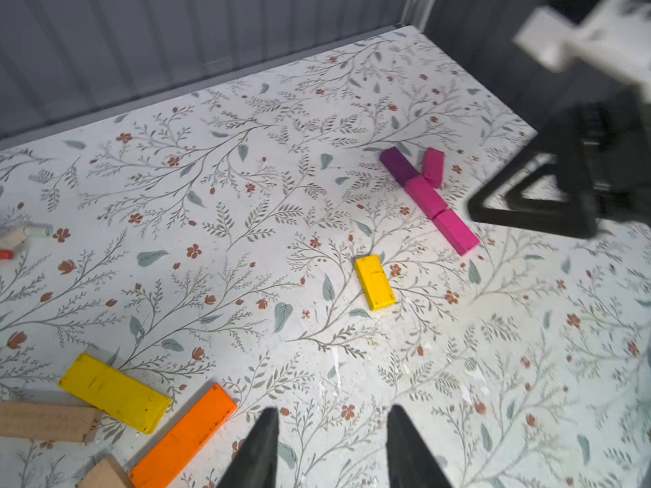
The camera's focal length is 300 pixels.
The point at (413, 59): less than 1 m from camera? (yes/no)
Yes
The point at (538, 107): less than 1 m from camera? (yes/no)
Yes
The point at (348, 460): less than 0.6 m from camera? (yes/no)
Yes
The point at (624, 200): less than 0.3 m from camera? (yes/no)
Yes
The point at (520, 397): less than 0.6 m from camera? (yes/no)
Yes
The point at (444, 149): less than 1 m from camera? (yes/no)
Yes
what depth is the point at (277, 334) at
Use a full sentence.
The photo places the point at (277, 334) at a depth of 0.319 m.
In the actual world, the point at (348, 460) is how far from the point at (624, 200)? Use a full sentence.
The distance separating the point at (348, 460) and the point at (624, 200) is roughly 0.275 m.
